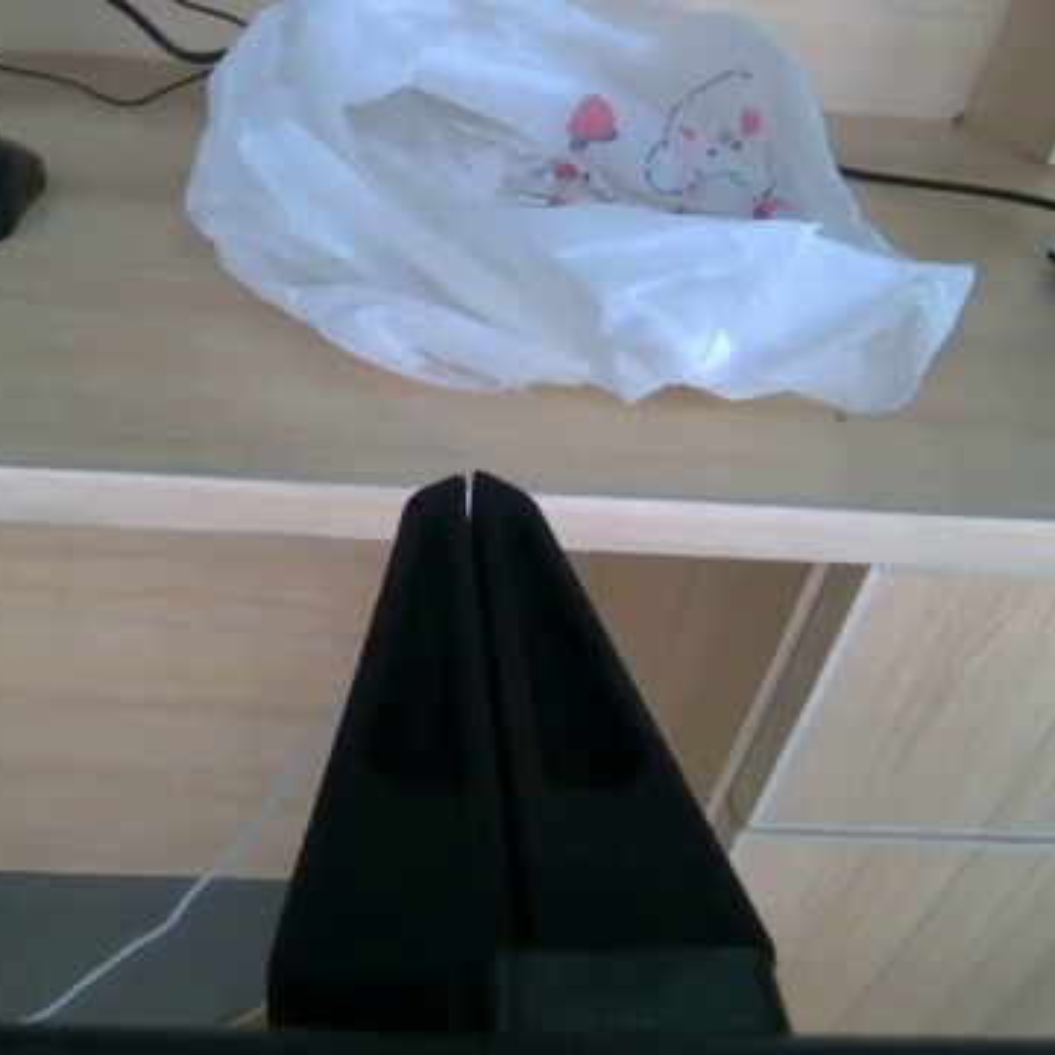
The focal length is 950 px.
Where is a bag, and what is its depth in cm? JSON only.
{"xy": [482, 268], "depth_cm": 27.3}
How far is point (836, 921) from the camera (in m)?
0.376
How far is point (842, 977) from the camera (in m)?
0.404
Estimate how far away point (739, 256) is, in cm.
21.8
